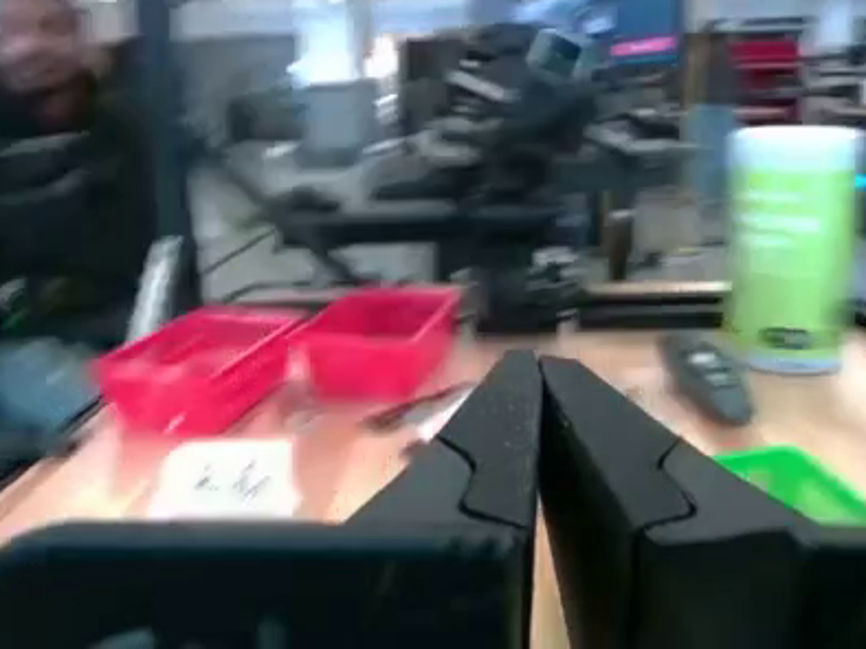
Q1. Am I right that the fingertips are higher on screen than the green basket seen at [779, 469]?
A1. yes

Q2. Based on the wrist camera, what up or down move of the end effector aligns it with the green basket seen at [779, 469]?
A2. down by 19.4 centimeters

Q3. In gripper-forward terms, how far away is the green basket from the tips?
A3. 23.3 centimeters

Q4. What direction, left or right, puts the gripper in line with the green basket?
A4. right

